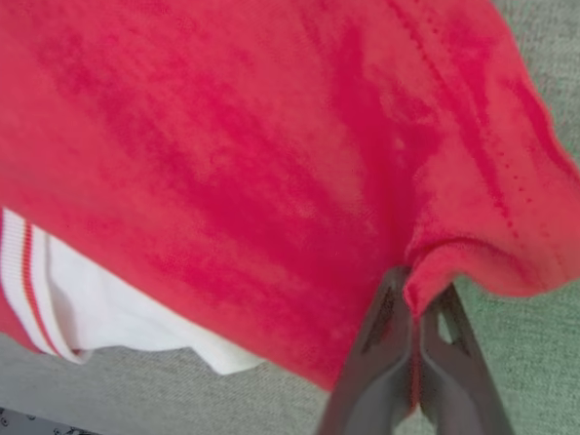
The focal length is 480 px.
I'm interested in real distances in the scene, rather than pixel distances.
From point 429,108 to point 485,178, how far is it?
0.063 ft

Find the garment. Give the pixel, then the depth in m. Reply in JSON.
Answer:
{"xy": [332, 90], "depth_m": 0.108}

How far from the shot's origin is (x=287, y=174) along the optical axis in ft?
0.385

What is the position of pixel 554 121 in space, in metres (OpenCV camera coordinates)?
(0.058, -0.021, 0.098)

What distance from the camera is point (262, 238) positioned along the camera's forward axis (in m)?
0.122

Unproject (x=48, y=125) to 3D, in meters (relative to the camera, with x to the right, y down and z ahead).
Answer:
(-0.056, -0.022, 0.129)

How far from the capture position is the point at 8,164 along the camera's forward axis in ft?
0.438

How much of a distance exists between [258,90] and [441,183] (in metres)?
0.048

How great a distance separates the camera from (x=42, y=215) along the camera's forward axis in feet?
0.445

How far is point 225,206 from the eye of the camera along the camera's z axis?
0.407ft

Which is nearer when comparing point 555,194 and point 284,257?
point 555,194

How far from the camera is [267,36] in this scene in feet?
0.365

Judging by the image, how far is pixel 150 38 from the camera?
12.3 cm

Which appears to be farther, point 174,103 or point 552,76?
point 174,103

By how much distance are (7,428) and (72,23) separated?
0.425 meters

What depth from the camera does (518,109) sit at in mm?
92

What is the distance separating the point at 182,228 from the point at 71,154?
0.101 ft
